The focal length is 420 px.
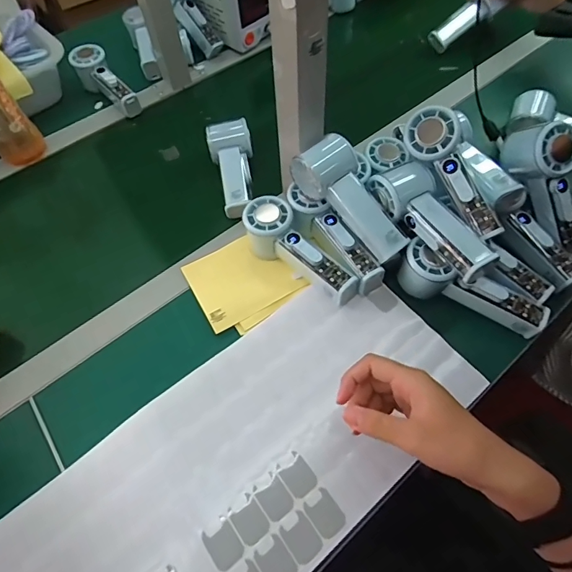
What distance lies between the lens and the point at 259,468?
0.401 metres

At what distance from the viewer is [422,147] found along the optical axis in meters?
0.437

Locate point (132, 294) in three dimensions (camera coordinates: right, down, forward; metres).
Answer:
(-0.189, 0.008, 0.518)

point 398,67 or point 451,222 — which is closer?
point 451,222

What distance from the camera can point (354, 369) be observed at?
36.2cm

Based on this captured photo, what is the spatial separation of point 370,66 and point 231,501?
81.0 cm

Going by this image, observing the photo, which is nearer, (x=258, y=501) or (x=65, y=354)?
(x=258, y=501)

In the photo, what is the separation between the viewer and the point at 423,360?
0.448 meters

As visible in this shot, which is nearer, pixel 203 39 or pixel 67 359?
pixel 67 359

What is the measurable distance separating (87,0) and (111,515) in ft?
7.272

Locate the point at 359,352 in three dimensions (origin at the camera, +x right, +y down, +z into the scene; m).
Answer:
(0.079, 0.068, 0.457)

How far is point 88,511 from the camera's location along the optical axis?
0.384 m

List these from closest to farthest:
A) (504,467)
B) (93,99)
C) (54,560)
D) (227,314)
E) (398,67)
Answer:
(504,467)
(54,560)
(227,314)
(93,99)
(398,67)

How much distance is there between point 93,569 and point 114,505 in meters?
0.045

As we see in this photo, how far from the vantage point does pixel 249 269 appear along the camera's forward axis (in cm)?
50.7

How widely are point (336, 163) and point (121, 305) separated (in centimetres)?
30.9

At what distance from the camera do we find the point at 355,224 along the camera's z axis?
1.496 ft

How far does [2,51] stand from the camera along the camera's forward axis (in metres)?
0.590

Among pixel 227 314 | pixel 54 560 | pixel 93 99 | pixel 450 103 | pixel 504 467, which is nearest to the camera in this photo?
pixel 504 467

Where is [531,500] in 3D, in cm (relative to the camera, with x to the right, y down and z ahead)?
(17.0, 14.6, 30.9)

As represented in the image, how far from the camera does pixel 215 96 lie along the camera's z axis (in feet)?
2.921

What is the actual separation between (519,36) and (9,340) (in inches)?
34.29

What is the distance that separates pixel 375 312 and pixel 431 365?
79 mm
